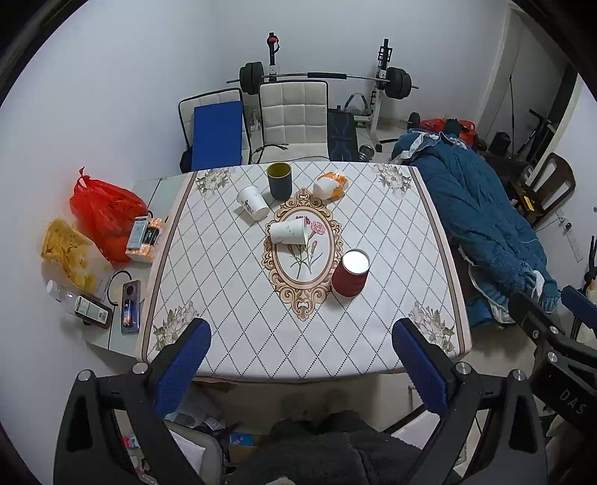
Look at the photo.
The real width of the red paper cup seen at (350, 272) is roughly 7.2 cm.
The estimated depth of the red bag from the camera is 51.2 cm.
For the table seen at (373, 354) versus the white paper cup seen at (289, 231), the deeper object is the white paper cup.
